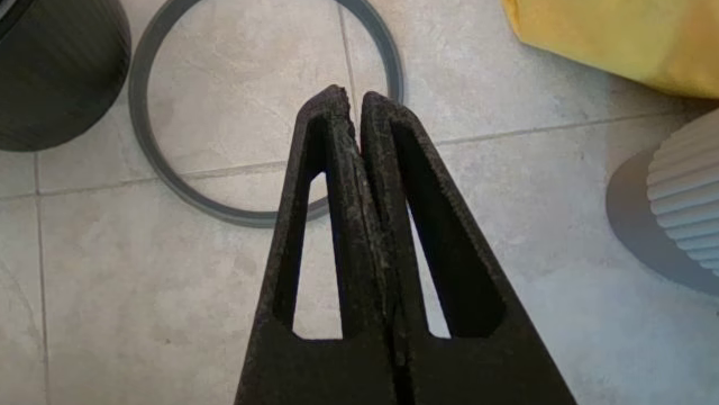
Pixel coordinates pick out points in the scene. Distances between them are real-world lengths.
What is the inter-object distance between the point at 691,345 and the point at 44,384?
0.574 meters

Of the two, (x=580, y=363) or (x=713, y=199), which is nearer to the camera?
(x=713, y=199)

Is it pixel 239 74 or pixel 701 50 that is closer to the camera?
pixel 701 50

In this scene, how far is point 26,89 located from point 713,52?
49.3cm

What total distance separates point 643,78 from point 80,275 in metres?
0.517

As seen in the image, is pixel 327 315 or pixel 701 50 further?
pixel 327 315

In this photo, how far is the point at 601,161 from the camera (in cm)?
68.5

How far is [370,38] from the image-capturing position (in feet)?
2.253

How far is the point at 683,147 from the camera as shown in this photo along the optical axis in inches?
21.44

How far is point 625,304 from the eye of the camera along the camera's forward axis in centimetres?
66.9

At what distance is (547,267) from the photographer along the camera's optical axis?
0.670 meters

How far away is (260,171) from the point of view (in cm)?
66.7

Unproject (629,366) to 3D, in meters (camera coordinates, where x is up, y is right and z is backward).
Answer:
(-0.142, 0.234, -0.663)

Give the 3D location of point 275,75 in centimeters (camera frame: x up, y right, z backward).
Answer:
(12.1, -8.2, -67.8)

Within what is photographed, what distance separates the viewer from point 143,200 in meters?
0.657

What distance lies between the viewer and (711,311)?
2.212 ft

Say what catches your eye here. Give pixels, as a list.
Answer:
- hoop (152, 107)

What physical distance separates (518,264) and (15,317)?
1.501 ft
